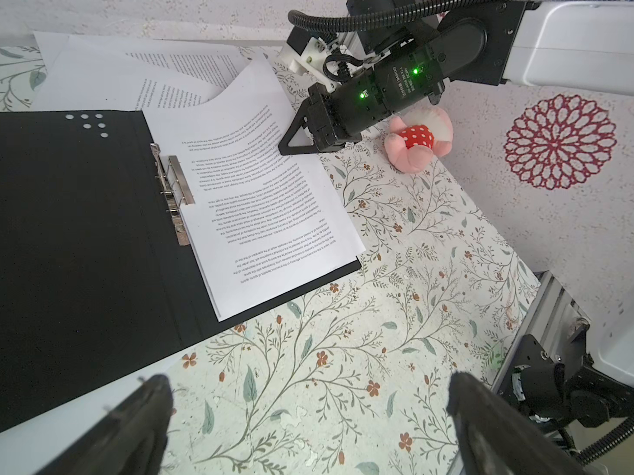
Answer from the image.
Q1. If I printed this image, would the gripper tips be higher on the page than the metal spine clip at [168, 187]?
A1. No.

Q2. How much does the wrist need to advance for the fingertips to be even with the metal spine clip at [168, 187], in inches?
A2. Estimated 11.3 in.

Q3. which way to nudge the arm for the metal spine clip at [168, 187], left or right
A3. I'd say left.

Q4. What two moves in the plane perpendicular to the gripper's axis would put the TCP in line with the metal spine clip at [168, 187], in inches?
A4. You'd move 7.1 in left and 1.5 in down.

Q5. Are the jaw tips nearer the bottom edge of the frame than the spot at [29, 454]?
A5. No.

